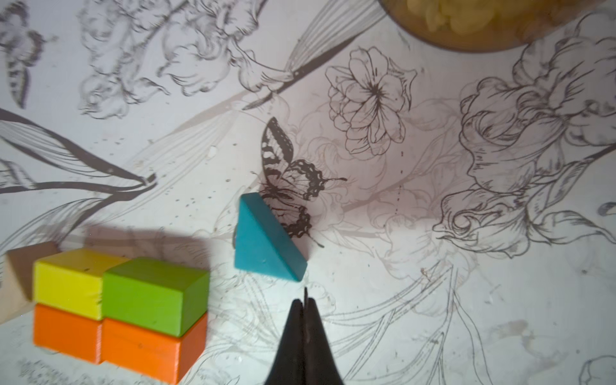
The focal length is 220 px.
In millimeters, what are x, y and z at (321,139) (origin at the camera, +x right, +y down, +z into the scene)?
(12, -31, 147)

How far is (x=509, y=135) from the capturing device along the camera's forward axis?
12.8 centimetres

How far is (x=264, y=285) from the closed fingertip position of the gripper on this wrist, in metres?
0.071

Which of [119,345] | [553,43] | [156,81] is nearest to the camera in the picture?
[553,43]

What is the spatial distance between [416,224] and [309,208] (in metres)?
0.070

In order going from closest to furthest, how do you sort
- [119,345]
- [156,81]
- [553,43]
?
[553,43] → [119,345] → [156,81]

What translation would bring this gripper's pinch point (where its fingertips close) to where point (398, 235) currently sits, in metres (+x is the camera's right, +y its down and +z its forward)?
(0.062, -0.022, 0.045)

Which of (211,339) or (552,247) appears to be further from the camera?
(211,339)

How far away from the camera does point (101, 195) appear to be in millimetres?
179

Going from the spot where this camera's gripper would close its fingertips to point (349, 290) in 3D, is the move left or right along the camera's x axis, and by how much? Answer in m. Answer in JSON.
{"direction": "right", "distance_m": 0.031}

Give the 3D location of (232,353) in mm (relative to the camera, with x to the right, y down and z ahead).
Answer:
(-54, 117, 165)

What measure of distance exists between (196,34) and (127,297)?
17.8cm

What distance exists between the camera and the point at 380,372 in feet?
0.481

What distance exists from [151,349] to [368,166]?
0.593ft

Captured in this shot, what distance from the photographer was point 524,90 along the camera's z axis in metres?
0.125

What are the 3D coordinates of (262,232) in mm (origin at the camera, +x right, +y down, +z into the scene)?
(-23, 23, 124)

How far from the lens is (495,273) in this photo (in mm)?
132

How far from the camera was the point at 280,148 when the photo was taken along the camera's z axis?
0.152 metres

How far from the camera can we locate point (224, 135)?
0.159 metres

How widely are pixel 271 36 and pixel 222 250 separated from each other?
0.485ft

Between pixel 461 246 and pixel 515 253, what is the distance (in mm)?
29

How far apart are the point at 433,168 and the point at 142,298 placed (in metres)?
0.202

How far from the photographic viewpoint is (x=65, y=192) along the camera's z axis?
185mm

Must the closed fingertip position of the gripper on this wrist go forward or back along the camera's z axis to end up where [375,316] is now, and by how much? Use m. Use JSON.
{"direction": "forward", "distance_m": 0.050}

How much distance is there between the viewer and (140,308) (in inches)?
5.56

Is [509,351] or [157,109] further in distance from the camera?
[157,109]

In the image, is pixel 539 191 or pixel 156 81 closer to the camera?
pixel 539 191
